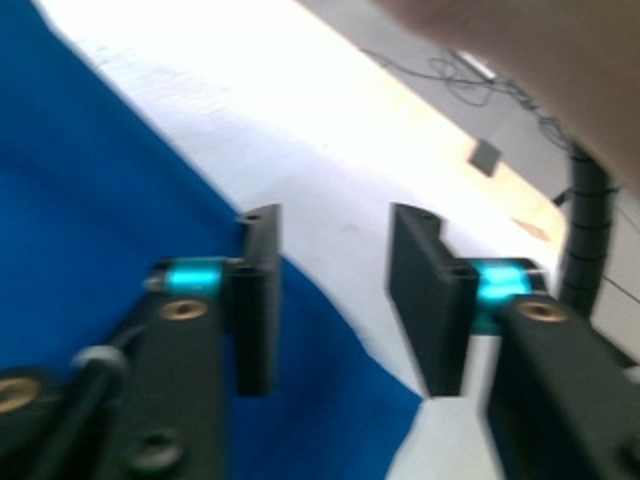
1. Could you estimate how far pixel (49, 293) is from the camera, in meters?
roughly 0.121 meters
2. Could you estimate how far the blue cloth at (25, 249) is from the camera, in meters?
roughly 0.133 meters
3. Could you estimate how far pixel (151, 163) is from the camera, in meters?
roughly 0.163 meters
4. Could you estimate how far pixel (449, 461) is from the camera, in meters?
roughly 0.148 meters
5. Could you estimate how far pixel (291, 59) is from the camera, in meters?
roughly 0.271 meters
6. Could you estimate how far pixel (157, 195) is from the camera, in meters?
roughly 0.160 meters
